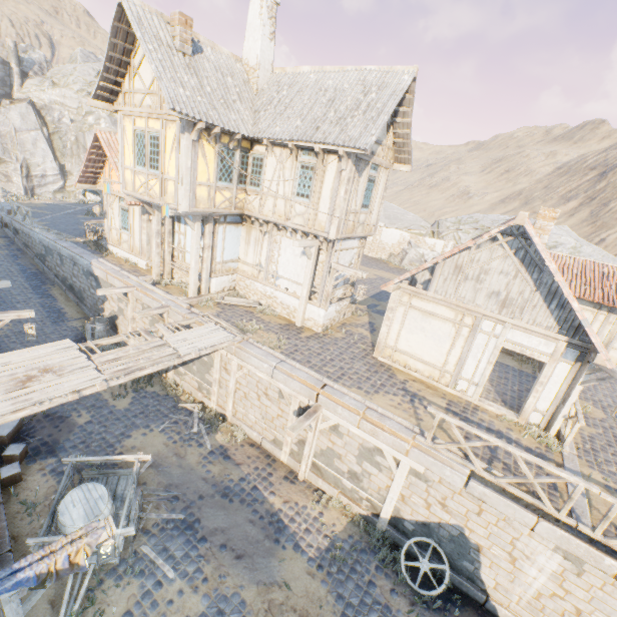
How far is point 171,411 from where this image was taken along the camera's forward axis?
1242 centimetres

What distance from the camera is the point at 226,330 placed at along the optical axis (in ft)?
39.3

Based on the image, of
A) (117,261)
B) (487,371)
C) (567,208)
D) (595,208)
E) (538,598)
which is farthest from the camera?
(567,208)

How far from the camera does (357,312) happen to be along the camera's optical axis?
1656 cm

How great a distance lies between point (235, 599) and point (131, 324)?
448 inches

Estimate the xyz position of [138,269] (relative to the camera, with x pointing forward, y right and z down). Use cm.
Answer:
(1653, -882, -201)

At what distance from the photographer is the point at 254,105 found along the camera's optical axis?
13.1m

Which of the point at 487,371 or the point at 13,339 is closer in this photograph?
the point at 487,371

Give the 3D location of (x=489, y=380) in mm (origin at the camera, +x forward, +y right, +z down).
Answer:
(12481, 6975, 2756)

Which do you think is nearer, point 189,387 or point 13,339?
point 189,387

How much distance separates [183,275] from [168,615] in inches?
484

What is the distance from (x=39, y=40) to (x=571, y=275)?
9281 centimetres

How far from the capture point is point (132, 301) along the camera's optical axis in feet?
47.0

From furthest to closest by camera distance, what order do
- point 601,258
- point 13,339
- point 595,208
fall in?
point 595,208, point 601,258, point 13,339

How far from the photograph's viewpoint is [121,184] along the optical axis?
43.1 feet

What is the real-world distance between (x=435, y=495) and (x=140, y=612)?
7.25 metres

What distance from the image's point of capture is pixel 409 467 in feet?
27.9

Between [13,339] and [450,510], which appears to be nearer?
[450,510]

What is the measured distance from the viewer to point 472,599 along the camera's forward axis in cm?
837

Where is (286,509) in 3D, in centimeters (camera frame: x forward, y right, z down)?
(967, -65, 600)

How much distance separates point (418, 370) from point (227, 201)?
9858 mm

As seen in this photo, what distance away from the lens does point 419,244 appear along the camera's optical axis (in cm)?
2887

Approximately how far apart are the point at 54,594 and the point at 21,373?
4918mm
